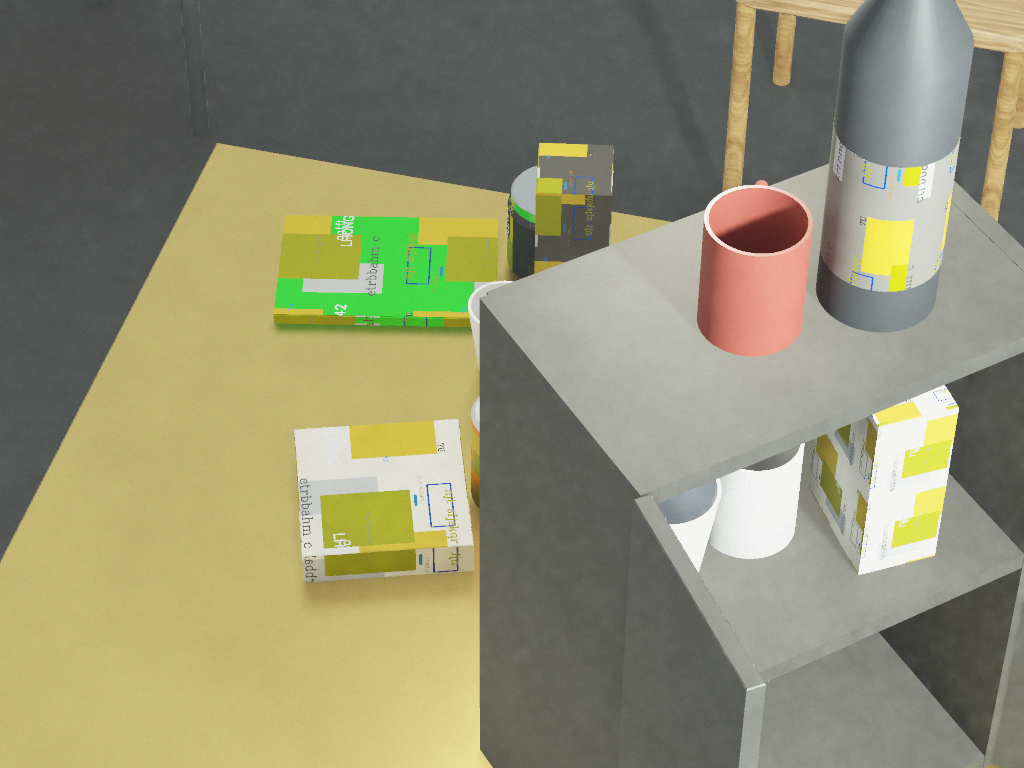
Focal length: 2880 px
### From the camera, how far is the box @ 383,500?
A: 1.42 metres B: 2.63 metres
B

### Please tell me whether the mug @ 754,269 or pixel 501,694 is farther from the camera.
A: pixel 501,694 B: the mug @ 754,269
A

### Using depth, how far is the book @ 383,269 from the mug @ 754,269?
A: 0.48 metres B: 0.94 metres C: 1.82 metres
B

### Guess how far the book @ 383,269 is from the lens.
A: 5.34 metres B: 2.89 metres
B

